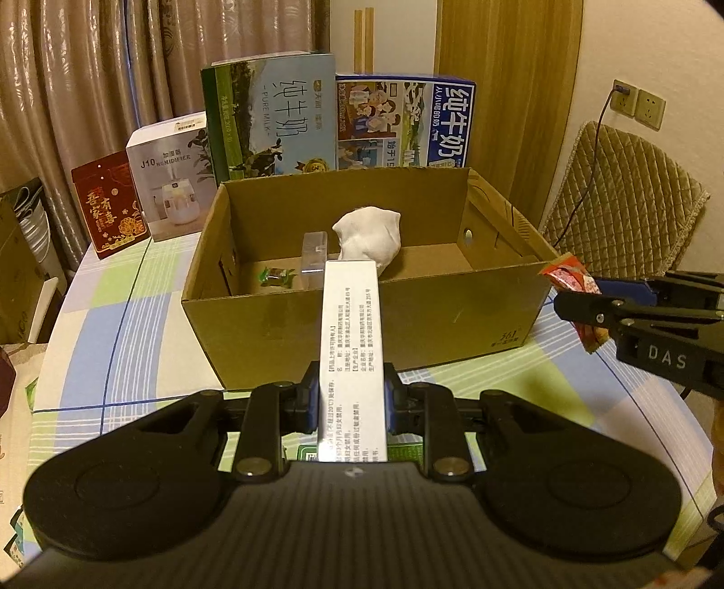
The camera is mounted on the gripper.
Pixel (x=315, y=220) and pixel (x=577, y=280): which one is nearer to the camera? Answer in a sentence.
Between pixel (x=315, y=220) and pixel (x=577, y=280), the one more in the foreground is pixel (x=577, y=280).
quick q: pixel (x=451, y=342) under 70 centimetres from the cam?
yes
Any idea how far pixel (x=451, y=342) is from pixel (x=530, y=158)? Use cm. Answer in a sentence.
The segment joining pixel (x=451, y=342) and pixel (x=530, y=158) has a length of 80.5 centimetres.
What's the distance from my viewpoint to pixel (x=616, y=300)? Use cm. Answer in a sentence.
From where the picture was taken, pixel (x=616, y=300) is about 14.4 centimetres away.
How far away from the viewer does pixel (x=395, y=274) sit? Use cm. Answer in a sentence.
Pixel (x=395, y=274) is at a depth of 46.0 centimetres.
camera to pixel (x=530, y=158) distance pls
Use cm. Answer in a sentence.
Pixel (x=530, y=158) appears at a camera distance of 85.1 centimetres.
